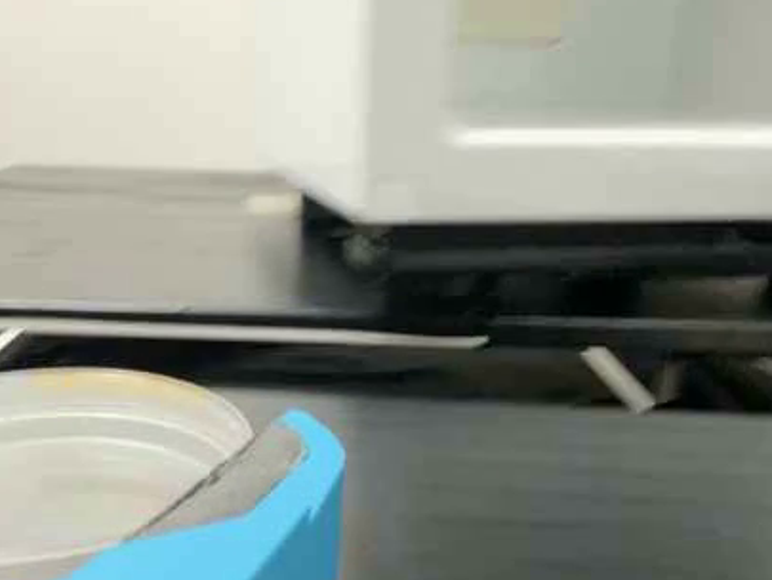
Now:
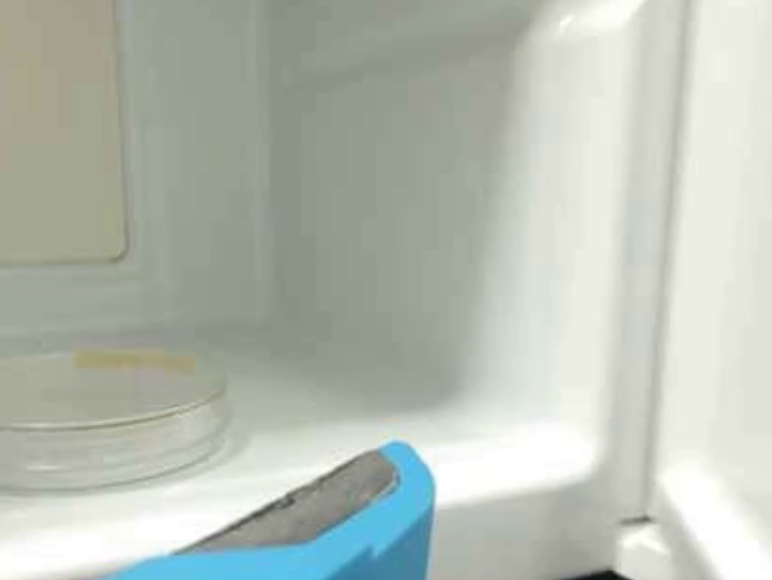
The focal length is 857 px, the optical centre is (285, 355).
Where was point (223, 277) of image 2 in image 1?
[644, 48]
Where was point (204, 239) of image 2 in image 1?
[634, 14]
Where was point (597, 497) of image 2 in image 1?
out of view
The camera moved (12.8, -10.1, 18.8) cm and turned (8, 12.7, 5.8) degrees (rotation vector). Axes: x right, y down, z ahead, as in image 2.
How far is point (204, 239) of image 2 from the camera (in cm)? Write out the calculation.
Same point in image 1: (634, 14)
Lens distortion: small
Without the rotation = (634, 14) rotated by (-8, -12.7, -5.8) degrees = (391, 140)
Shift in x = 391 - 204 = 187 px
Pixels from centre = 391 - 285 = 106 px
Depth = (focal length · move right - pixels from centre · move ahead) / shift = (857 · 12.8 - 106 · 18.8) / 187 = (10969.6 - 1992.8) / 187 = 8976.8 / 187 = 48.0 cm
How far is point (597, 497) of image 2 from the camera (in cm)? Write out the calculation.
Same point in image 1: out of view, so can't triangulate
Depth ≈ 25.8 cm
